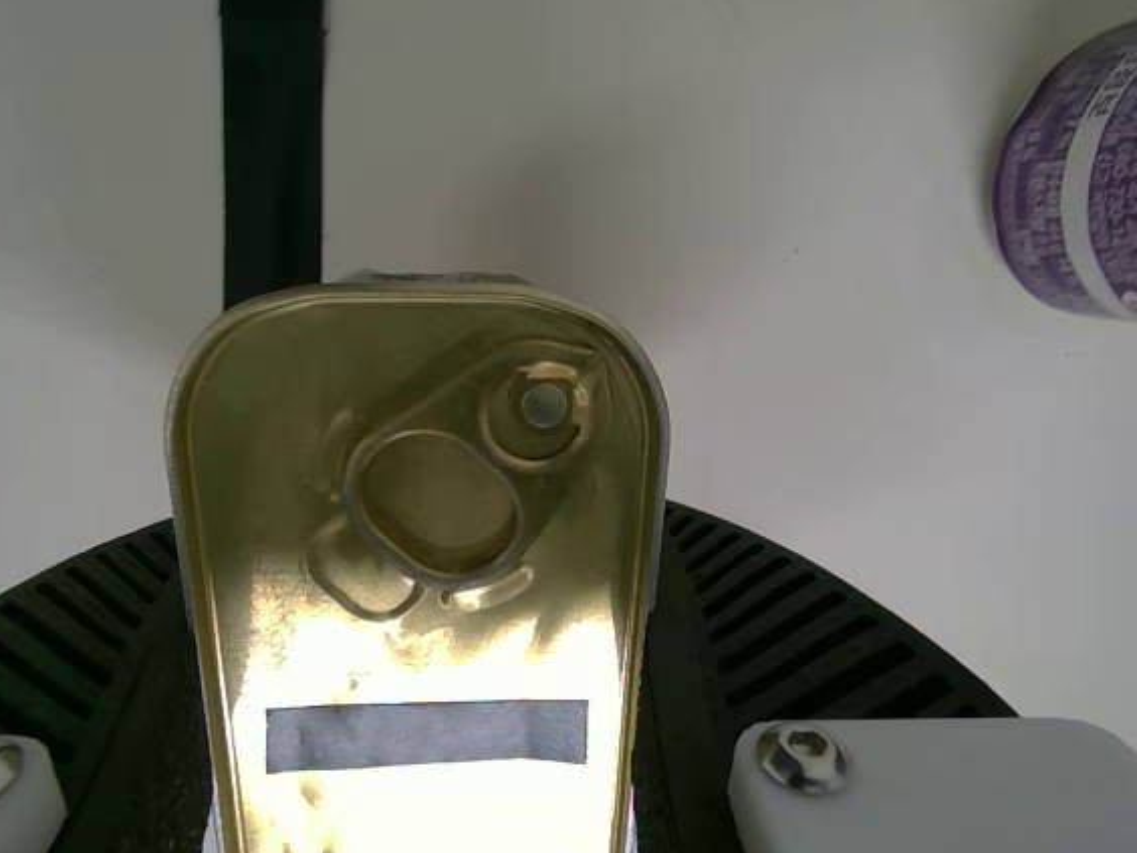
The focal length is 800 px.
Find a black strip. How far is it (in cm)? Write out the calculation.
Pixel: (351, 735)
Opposite edges: (266, 739), (584, 730)
Span in the image = sqrt((584 - 266)^2 + (739 - 730)^2) = 318 px
Real span ≈ 3.7 cm
Depth = focal length * real span / span in the image = 800 * 3.7 / 318 = 9.3 cm
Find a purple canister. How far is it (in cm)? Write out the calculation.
Pixel: (1067, 164)
Opposite edges: (1065, 59), (1065, 309)
Span in the image = 309 - 59 = 250 px
Real span ≈ 4.8 cm
Depth = focal length * real span / span in the image = 800 * 4.8 / 250 = 15.4 cm
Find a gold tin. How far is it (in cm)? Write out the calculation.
Pixel: (418, 466)
Opposite edges: (193, 619), (643, 616)
Span in the image = sqrt((643 - 193)^2 + (619 - 616)^2) = 450 px
Real span ≈ 5.1 cm
Depth = focal length * real span / span in the image = 800 * 5.1 / 450 = 9.1 cm
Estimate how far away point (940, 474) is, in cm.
18.4
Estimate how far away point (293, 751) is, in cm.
9.2
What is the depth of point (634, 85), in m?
0.153
